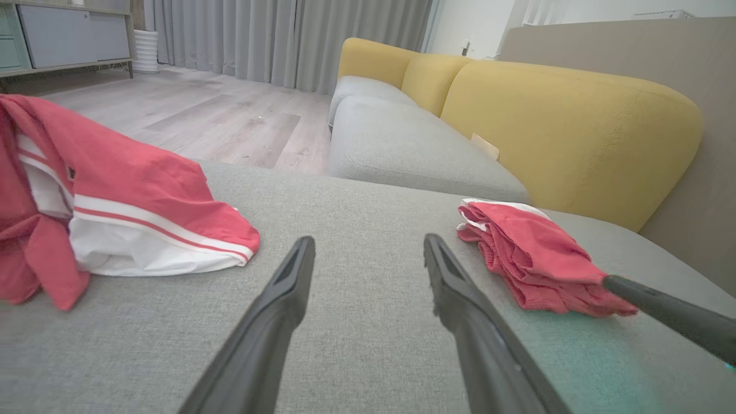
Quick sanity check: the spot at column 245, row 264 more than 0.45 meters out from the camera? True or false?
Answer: False.
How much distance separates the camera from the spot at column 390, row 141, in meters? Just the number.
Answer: 0.818
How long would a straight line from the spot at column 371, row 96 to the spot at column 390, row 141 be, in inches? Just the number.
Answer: 38.0
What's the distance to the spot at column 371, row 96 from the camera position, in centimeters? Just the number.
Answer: 164.4
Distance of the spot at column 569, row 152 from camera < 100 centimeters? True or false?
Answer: True.
